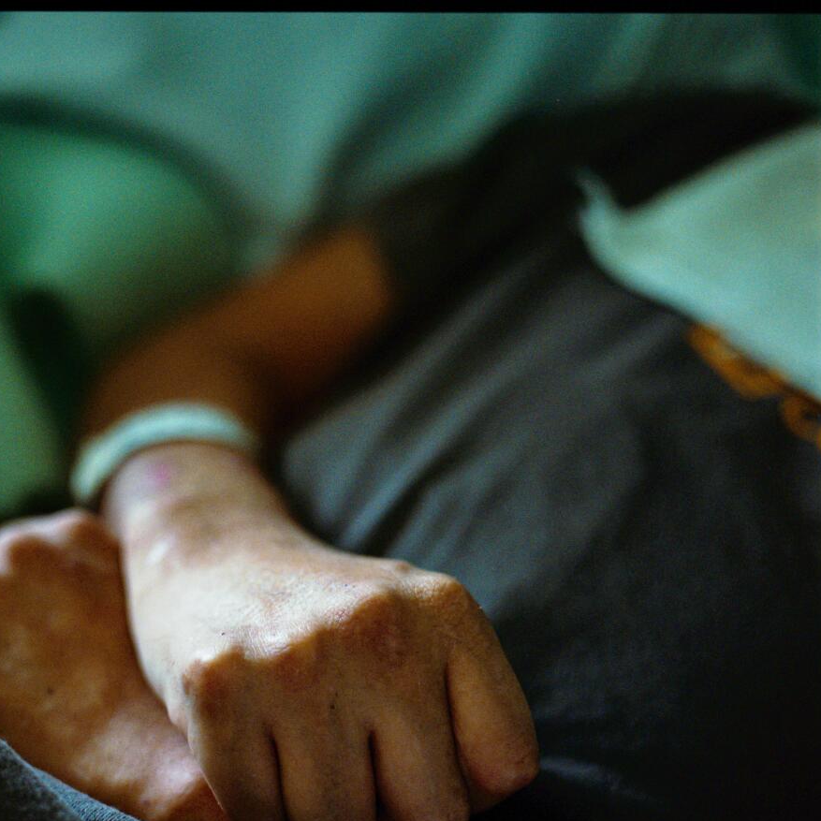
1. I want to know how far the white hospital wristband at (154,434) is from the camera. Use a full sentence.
In this image, the depth of the white hospital wristband at (154,434) is roughly 569 millimetres.
